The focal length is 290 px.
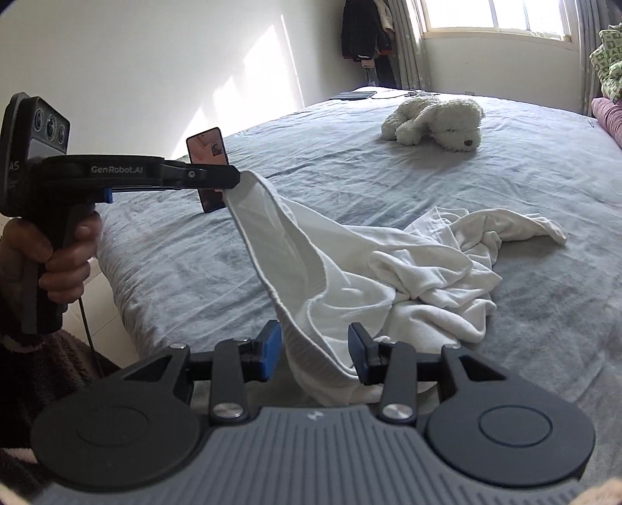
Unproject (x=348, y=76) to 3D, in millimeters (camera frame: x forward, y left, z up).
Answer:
(2302, -334, 1686)

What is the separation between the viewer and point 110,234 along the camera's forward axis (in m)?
0.589

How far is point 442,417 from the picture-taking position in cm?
5.2

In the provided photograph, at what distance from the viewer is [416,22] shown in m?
1.770

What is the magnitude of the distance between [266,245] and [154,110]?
5.644 feet

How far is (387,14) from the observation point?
177.6 cm

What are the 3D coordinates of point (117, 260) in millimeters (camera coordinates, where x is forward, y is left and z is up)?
(462, 372, -6)

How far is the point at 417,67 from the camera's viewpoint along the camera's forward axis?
6.580ft

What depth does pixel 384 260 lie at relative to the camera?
0.234 metres

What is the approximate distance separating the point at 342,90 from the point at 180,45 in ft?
4.974

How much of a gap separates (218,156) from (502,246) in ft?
1.663

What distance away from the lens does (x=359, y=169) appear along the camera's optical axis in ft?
1.767

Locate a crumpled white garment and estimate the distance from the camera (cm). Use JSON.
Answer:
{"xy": [427, 268], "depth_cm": 22.8}

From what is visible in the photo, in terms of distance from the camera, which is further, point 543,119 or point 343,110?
point 343,110

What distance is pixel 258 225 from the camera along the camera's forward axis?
0.199 meters

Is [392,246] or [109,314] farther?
[109,314]

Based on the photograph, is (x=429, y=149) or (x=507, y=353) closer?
(x=507, y=353)

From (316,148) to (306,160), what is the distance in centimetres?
9.4
